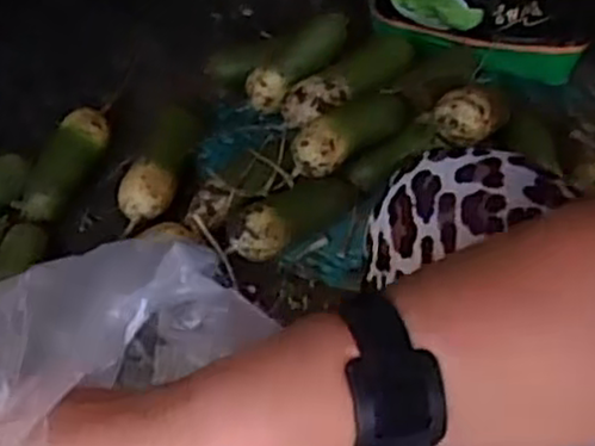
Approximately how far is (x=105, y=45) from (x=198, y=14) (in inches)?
5.71

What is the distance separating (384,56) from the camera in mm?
1069

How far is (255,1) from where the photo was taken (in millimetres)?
1220

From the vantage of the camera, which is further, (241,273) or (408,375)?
(241,273)

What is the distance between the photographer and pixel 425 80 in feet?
3.443

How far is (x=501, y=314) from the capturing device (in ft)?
1.115

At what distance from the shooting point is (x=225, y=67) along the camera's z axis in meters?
1.097

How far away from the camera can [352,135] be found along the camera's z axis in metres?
1.002

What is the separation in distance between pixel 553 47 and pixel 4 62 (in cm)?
76.5

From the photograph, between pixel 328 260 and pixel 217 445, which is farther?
pixel 328 260

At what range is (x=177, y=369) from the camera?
0.407 meters

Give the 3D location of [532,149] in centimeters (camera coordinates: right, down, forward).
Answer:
(28.4, -9.0, 105.1)

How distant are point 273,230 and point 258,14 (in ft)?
1.350

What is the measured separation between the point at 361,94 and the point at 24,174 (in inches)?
16.70

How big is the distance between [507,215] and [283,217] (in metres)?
0.535

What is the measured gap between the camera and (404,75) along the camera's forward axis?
105.5cm

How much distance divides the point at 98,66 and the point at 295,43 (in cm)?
34.1

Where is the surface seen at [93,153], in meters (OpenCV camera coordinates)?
(-0.248, -0.085, 1.021)

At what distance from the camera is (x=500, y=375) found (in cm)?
34.1

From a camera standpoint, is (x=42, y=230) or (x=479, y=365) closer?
(x=479, y=365)

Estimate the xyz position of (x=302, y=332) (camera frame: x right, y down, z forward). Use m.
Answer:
(0.001, 0.042, 0.337)
